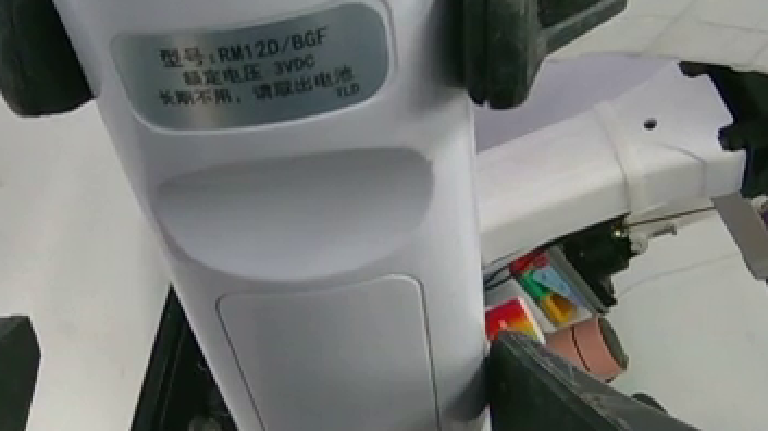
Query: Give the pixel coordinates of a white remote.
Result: (290, 127)
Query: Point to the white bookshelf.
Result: not in this picture
